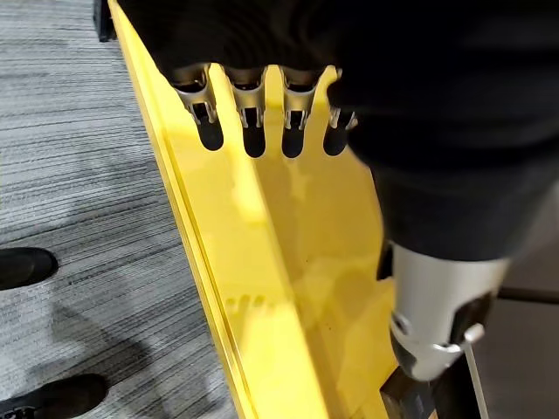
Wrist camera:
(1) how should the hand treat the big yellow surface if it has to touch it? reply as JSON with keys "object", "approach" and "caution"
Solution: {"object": "yellow surface", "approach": "come in slowly and make light contact with the fingertips", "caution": "it looks smooth and shiny, so avoid scraping it with the metal finger parts"}
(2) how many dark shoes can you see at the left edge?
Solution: Two dark shoes are partly visible at the left edge.
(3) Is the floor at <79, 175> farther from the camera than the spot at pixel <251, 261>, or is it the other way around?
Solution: the floor at <79, 175>
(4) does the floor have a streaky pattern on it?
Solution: Yes, the floor has a streaky pattern of lighter and darker lines.
